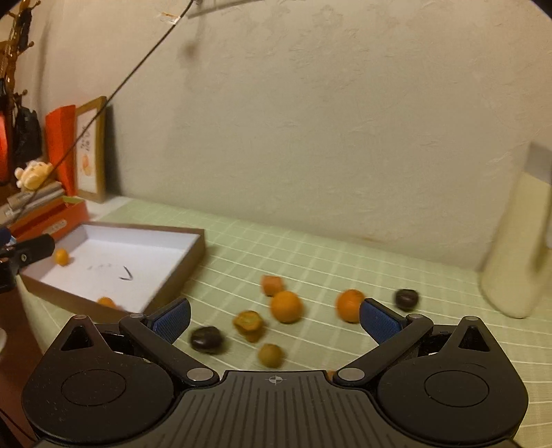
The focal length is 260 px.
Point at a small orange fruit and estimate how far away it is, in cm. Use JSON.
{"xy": [347, 304], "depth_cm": 30.1}
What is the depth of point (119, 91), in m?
0.577
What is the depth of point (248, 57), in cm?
41.6
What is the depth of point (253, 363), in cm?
25.8
